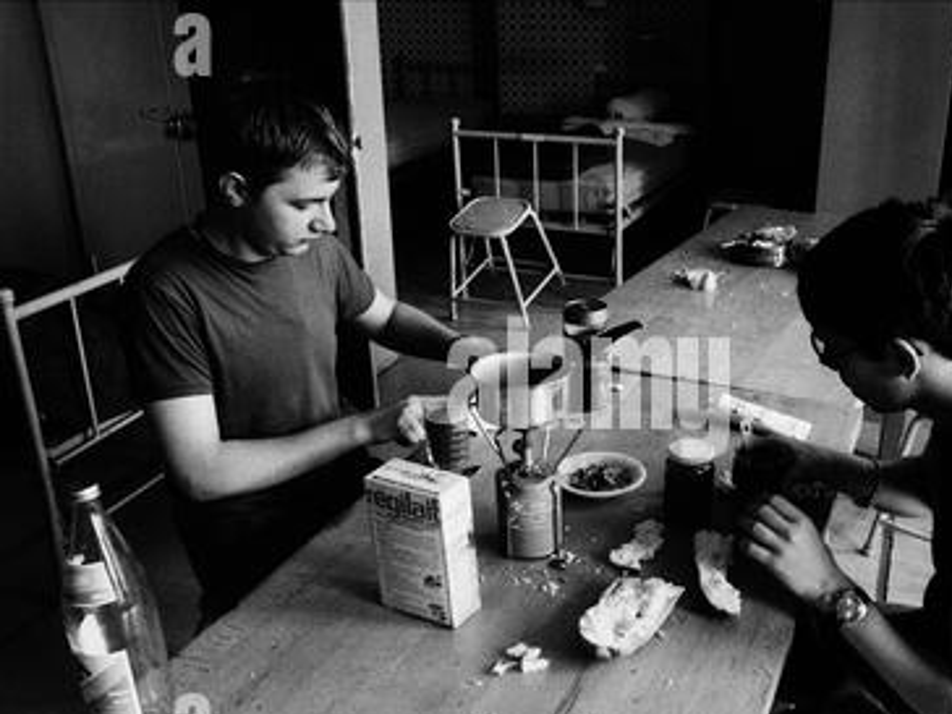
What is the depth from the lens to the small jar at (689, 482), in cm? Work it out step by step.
Edges: (691, 436), (687, 529)
Real size parallel to the image plane ≈ 15.7 cm
Size in pixels = √((691 − 687)² + (529 − 436)²) = 93 px
Focal length ≈ 1040 px
Depth = focal length × real size / size in pixels = 1040 × 15.7 / 93 = 175.6 cm
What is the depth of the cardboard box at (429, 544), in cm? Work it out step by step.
Edges: (415, 462), (430, 622)
Real size parallel to the image plane ≈ 22.8 cm
Size in pixels = √((430 − 415)² + (622 − 462)²) = 161 px
Depth = focal length × real size / size in pixels = 1040 × 22.8 / 161 = 147.3 cm
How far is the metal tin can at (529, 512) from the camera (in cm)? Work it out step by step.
Edges: (528, 468), (528, 561)
Real size parallel to the image plane ≈ 14.7 cm
Size in pixels = 561 − 468 = 93 px
Depth = focal length × real size / size in pixels = 1040 × 14.7 / 93 = 164.4 cm
